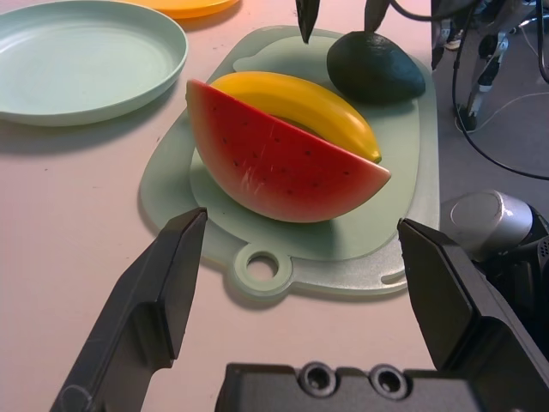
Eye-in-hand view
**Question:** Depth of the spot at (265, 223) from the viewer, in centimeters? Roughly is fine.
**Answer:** 21 cm

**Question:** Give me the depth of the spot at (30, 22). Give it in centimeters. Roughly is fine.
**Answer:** 32 cm

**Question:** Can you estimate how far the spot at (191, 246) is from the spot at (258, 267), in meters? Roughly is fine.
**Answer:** 0.09 m

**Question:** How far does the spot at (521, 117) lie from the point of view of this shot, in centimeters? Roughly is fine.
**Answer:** 175 cm

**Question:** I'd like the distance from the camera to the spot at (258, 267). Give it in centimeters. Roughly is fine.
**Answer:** 19 cm

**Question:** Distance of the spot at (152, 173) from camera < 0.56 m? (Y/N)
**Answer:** Y

